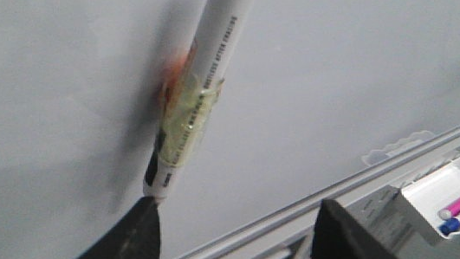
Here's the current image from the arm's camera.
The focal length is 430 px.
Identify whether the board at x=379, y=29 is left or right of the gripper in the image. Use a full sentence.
Measured against the claw, the board at x=379, y=29 lies right.
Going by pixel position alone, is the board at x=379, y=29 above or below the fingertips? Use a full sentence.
In the 2D image, the board at x=379, y=29 is above the fingertips.
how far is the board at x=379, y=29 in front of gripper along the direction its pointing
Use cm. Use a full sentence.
The remaining forward travel before the fingers are even with the board at x=379, y=29 is 14.7 cm.
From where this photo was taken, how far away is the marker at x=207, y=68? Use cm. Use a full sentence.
Seen from the camera, the marker at x=207, y=68 lies at a depth of 15.3 cm.
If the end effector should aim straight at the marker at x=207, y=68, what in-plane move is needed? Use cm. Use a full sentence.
The in-plane displacement between the gripper axis and the marker at x=207, y=68 amounts to 1.1 cm left and 3.1 cm up.
